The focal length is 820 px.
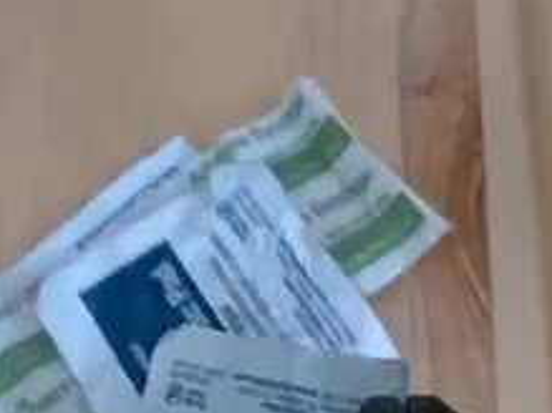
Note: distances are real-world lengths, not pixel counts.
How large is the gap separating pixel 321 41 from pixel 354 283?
2.09 inches

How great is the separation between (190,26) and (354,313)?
7.3cm

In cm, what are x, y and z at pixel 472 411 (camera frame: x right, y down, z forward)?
(3.3, 3.5, 13.4)

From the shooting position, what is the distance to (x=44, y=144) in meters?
0.169

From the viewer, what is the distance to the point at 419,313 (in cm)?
14.2

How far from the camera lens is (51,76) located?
175 millimetres

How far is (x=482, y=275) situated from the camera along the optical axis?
0.467 ft

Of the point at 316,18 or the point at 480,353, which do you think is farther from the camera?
the point at 316,18

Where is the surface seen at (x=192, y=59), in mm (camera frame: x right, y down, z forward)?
(-16, -30, 171)

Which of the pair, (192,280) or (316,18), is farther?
(316,18)

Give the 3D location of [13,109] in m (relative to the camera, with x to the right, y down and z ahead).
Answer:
(-0.053, -0.019, 0.174)

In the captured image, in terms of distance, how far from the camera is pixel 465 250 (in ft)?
0.475

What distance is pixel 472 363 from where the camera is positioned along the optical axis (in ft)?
0.448

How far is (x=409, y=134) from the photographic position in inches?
6.13

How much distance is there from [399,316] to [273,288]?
2.3 centimetres

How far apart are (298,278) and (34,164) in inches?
2.42

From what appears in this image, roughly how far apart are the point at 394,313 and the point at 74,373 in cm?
5.7

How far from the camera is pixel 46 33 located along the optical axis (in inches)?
7.08

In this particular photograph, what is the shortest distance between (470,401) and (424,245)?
1.13 inches

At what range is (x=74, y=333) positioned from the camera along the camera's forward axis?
146 millimetres

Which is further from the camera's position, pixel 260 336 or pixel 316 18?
pixel 316 18
